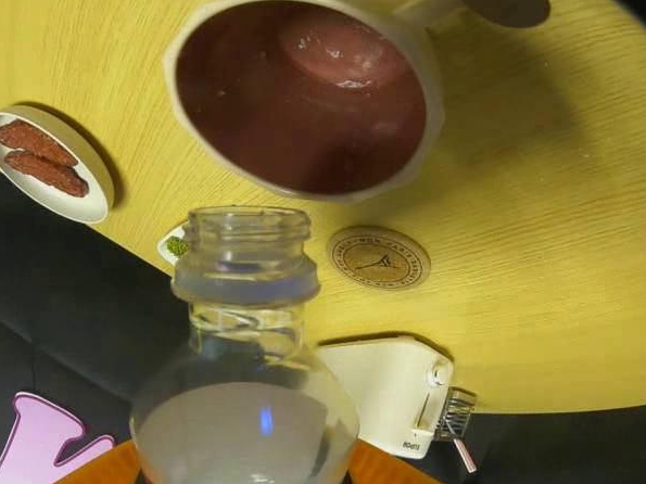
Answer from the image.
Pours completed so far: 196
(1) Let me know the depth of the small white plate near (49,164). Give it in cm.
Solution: 30.8
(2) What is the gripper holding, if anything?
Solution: The gripper seems to be holding a clear, open-necked bottle between its orange fingers.
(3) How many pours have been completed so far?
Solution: So far, 196 pours have been completed.
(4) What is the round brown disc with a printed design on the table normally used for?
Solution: Resting a cup or hot dish on
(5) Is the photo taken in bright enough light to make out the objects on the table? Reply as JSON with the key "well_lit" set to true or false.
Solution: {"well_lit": true}
